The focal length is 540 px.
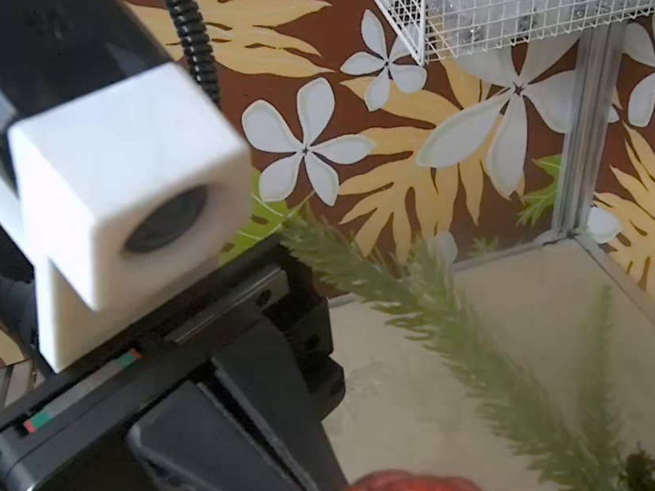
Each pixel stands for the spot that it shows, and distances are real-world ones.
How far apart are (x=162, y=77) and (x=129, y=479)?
0.103 m

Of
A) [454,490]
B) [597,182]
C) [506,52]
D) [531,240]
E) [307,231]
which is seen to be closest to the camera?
[454,490]

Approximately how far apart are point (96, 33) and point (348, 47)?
522 millimetres

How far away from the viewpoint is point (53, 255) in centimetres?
10.0

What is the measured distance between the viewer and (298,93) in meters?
0.609

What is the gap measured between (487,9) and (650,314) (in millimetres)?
409

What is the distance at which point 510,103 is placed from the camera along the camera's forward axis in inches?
26.55

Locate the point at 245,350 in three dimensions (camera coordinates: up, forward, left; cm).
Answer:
(-2.8, 15.0, 2.1)

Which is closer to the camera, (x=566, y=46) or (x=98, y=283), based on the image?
(x=98, y=283)

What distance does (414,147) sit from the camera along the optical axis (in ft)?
2.213

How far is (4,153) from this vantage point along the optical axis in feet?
0.325

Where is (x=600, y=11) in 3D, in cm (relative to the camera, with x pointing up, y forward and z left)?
(18.2, 45.2, -23.2)

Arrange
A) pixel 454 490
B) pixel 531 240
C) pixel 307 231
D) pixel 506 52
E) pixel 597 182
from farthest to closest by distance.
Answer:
pixel 531 240
pixel 597 182
pixel 506 52
pixel 307 231
pixel 454 490

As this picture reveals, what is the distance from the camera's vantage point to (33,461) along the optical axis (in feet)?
0.430

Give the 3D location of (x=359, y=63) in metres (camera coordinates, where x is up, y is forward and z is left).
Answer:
(0.178, 0.606, -0.040)

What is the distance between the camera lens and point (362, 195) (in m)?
0.694

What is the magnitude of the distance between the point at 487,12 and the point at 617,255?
0.421 m

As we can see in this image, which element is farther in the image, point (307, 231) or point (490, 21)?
point (490, 21)

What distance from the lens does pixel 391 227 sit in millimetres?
731

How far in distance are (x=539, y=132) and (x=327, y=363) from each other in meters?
0.605

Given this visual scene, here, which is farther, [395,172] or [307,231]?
[395,172]

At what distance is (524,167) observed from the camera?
2.392ft

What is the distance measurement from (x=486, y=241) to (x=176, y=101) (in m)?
0.735
